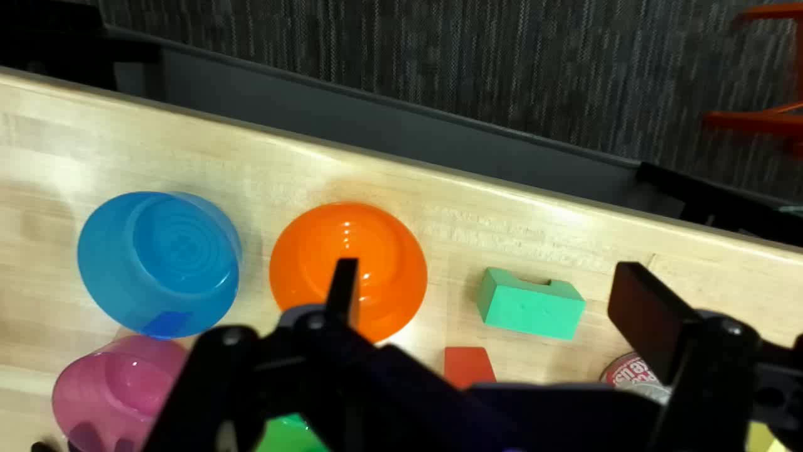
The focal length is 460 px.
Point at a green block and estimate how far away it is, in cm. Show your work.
Pixel: (522, 306)
Endpoints: (478, 294), (581, 314)
Span in the image = √((581 - 478)² + (314 - 294)²) = 105 px
True span ≈ 8.2 cm
Distance from the camera = focal length × true span / span in the image = 460 × 8.2 / 105 = 35.9 cm
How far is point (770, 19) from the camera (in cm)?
126.6
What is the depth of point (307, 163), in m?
0.372
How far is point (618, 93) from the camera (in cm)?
134.3
